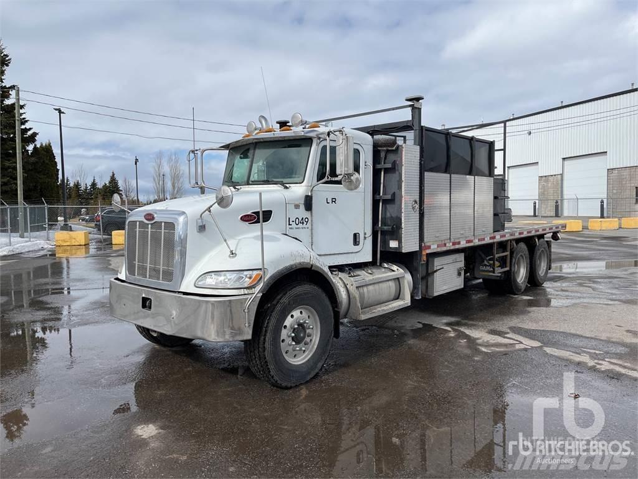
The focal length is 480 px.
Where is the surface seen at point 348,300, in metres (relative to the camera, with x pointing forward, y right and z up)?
(5.52, 0.34, -0.71)

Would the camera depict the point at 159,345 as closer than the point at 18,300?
Yes

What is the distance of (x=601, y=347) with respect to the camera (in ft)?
19.7

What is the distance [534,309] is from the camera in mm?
8281

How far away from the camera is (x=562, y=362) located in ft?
18.0

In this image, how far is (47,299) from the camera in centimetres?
921

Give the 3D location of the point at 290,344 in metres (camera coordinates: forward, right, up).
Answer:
(4.85, -0.29, -1.07)

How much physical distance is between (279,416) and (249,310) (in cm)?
96

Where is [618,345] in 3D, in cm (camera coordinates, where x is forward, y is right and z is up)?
(606, 382, -135)

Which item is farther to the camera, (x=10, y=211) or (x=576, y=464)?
(x=10, y=211)

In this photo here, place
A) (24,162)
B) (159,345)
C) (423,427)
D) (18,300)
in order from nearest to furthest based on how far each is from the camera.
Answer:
1. (423,427)
2. (159,345)
3. (18,300)
4. (24,162)

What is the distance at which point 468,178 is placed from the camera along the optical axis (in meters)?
8.02

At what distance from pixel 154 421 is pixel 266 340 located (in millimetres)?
1187

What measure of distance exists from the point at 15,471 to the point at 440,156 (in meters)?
6.34

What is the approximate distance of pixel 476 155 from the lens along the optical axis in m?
8.31

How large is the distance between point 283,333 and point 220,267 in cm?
93

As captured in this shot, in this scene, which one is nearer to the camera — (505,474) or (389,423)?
(505,474)

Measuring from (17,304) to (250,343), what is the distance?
6454 millimetres

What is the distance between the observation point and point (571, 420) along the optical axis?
160 inches

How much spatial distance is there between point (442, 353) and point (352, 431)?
2385 millimetres

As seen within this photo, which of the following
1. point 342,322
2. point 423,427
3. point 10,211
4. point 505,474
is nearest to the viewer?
point 505,474

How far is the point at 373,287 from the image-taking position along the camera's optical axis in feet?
19.8

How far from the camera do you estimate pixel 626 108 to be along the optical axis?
117 feet
